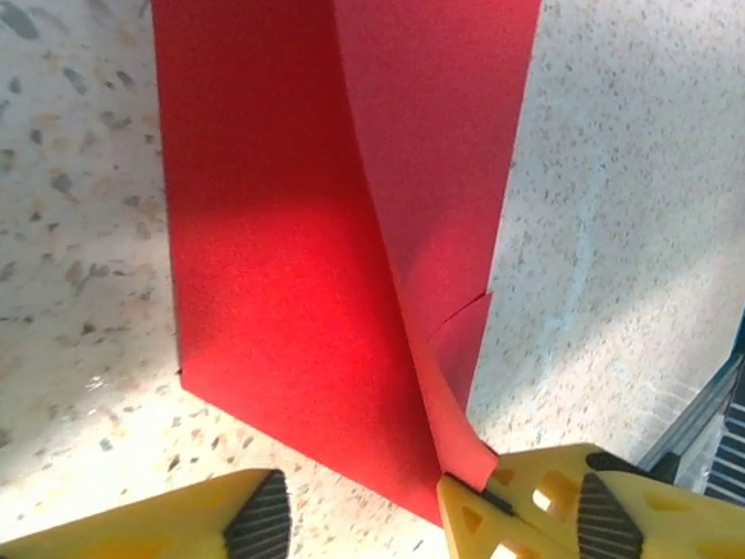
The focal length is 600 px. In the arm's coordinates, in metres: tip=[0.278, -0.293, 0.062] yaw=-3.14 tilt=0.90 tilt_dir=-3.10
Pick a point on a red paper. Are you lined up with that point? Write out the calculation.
Red paper: pixel (297, 341)
Spot straight below the gripper: (245, 384)
Offset right in the image ≈ 0.012 m
Offset up in the image ≈ 0.006 m
Image right, in the arm's axes = (cos(yaw), sin(yaw)) = (cos(-3.14), sin(-3.14)) = (-1.000, -0.002)
Image up, in the arm's axes = (-sin(yaw), cos(yaw)) = (0.002, -1.000)
Move = offset right × image right + offset up × image up = 0.012 × (-1.000, -0.002) + 0.006 × (0.002, -1.000) = (-0.012, -0.006) m
Goal = tip + move = (0.278, -0.293) + (-0.012, -0.006) = (0.266, -0.299) m
Length of the move = √((-0.012)² + (-0.006)²) = 0.013 m
Lined up (within 0.02 m)? 0.013 < 0.02, so yes
